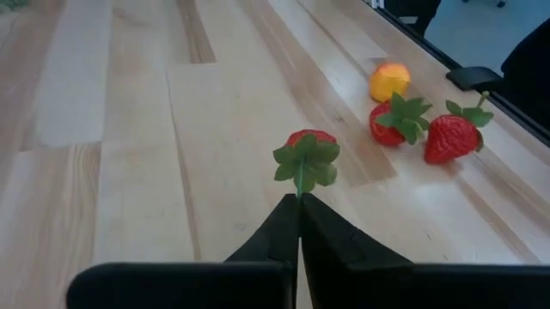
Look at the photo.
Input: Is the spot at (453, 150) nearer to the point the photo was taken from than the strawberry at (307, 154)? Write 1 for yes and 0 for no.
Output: 0
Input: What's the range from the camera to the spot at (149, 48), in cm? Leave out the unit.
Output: 24.8
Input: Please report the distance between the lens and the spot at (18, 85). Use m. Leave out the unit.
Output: 0.197
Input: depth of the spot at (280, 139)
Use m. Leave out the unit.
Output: 0.190
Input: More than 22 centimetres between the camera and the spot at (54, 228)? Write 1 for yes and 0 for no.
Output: 0
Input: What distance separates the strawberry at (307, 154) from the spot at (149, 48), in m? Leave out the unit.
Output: 0.204
